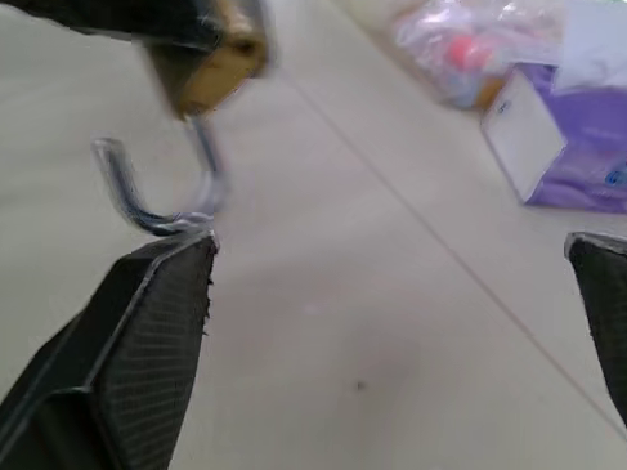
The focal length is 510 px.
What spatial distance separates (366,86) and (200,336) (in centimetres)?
39.8

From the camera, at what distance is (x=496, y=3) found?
42.1 centimetres

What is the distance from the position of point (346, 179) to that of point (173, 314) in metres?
0.28

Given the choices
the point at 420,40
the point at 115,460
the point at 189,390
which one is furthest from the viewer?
the point at 420,40

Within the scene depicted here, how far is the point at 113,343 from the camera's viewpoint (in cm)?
6.3

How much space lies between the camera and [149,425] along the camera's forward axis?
7.0 centimetres

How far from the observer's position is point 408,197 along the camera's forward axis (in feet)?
1.16

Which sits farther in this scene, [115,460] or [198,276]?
[198,276]

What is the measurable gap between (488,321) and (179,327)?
9.30 inches

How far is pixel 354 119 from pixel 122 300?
367 millimetres

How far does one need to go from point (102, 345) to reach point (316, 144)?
0.32 meters

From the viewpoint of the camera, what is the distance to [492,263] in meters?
0.32

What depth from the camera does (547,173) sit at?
13.65 inches

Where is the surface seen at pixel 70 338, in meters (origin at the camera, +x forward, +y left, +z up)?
(0.064, 0.030, -0.013)

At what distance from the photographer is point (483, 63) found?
403 millimetres

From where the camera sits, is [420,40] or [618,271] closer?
[618,271]

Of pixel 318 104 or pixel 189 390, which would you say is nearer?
pixel 189 390

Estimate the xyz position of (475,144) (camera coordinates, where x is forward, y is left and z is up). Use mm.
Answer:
(421, -136, 76)

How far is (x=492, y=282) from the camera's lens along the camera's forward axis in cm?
30.9

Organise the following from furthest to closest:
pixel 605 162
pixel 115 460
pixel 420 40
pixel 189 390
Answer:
pixel 420 40, pixel 605 162, pixel 189 390, pixel 115 460

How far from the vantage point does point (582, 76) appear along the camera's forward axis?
1.035 feet

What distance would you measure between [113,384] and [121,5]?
0.265ft

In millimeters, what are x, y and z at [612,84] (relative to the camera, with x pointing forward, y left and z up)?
(317, -192, 97)
